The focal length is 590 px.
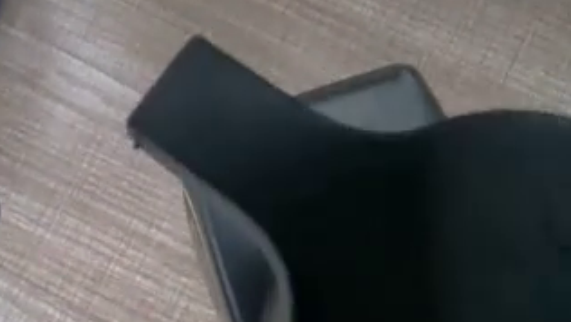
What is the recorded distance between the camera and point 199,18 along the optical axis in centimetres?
18.3

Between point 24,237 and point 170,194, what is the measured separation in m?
0.044

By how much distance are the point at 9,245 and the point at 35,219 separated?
1.0cm

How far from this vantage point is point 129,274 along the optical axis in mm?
161

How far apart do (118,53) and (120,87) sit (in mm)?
11

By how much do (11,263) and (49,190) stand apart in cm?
2.4

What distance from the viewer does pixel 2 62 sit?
0.560 feet

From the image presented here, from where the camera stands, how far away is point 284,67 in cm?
17.9

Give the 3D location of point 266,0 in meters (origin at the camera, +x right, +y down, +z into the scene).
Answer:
(-0.007, -0.048, 0.185)

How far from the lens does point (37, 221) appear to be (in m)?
0.161

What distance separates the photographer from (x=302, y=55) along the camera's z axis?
0.180m

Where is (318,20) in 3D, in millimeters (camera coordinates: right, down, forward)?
(9, -41, 183)

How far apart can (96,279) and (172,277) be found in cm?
2.2

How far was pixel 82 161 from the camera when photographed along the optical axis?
16.7 centimetres

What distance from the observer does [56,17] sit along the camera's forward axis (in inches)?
6.97

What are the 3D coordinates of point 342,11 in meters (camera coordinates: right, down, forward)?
(0.016, -0.044, 0.185)

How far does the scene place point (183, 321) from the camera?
16.0cm
